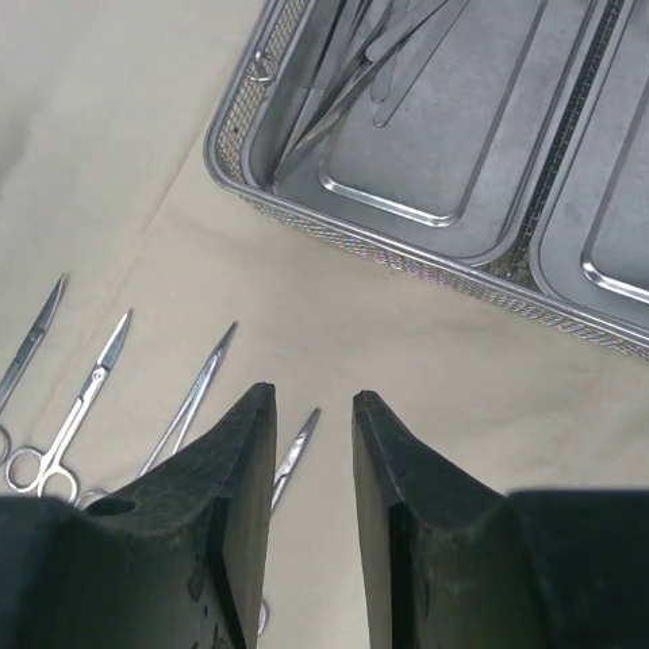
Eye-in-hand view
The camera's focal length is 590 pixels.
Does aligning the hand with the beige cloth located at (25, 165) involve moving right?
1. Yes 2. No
2
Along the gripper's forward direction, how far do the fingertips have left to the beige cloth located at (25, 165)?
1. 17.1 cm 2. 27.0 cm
2
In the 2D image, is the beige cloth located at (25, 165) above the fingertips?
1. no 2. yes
2
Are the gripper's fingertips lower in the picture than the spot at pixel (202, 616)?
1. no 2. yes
1
